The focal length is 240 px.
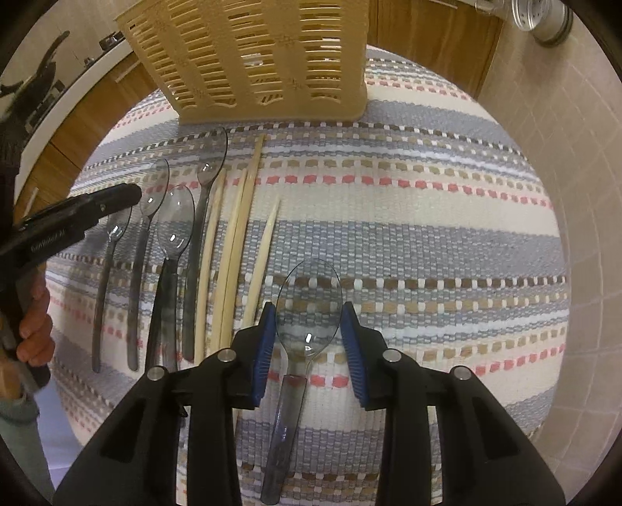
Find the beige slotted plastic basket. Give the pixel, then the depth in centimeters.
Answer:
(253, 58), 11.9 centimeters

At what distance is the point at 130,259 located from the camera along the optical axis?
0.154 metres

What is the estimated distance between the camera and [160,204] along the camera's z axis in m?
0.165

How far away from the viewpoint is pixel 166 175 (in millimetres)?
174

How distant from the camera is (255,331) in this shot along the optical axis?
9.3cm

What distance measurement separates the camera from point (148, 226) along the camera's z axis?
160 millimetres

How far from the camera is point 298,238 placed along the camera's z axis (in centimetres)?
14.4

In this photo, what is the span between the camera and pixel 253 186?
0.158 metres

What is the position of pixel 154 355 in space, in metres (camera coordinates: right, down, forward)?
(-0.107, 0.070, 0.128)

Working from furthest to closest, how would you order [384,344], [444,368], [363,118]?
[363,118]
[444,368]
[384,344]

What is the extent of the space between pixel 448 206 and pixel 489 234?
3.8 centimetres

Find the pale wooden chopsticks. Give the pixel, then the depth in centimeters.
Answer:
[237,241], 14.6 centimeters

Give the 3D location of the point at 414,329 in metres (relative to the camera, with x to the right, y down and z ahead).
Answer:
(0.059, 0.043, 0.122)

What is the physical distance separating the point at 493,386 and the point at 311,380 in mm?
120

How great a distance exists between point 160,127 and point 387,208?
0.811ft

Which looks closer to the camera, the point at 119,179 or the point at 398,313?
the point at 398,313

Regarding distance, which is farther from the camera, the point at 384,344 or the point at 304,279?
the point at 304,279

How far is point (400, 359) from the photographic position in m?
0.076

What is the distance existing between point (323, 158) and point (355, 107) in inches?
2.07
